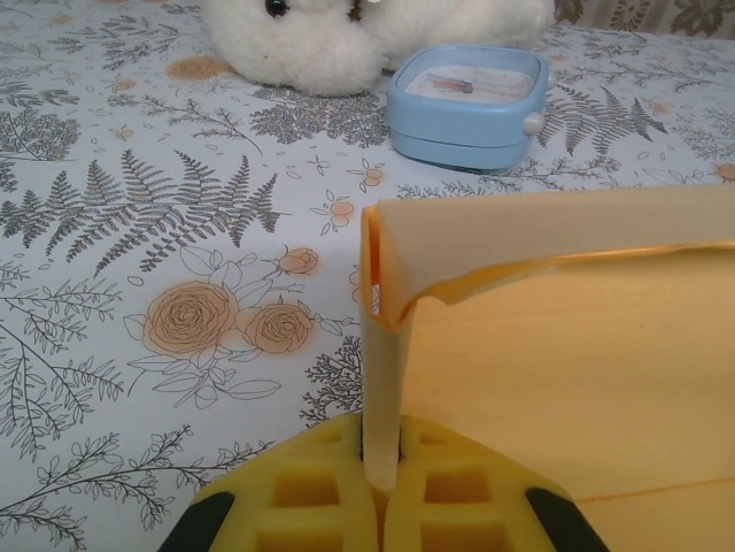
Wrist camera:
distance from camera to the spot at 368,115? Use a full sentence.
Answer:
By my estimate, the spot at 368,115 is 31.5 centimeters from the camera.
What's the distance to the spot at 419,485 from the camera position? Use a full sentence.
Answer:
Looking through the camera, the spot at 419,485 is about 6.4 centimeters away.
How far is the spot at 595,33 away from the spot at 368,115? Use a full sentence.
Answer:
The Euclidean distance from the spot at 595,33 to the spot at 368,115 measures 27.5 centimeters.
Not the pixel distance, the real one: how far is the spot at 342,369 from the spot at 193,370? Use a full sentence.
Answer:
The estimated distance from the spot at 193,370 to the spot at 342,369 is 6.2 centimeters.
